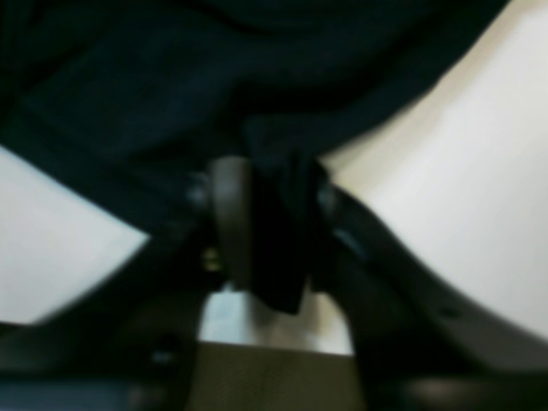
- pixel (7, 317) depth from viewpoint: 0.10 meters
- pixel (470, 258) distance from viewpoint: 0.11 meters
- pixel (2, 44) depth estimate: 0.10 meters
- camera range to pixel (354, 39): 0.10 meters
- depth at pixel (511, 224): 0.11 meters
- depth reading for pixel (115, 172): 0.10 meters
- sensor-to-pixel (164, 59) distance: 0.10 meters
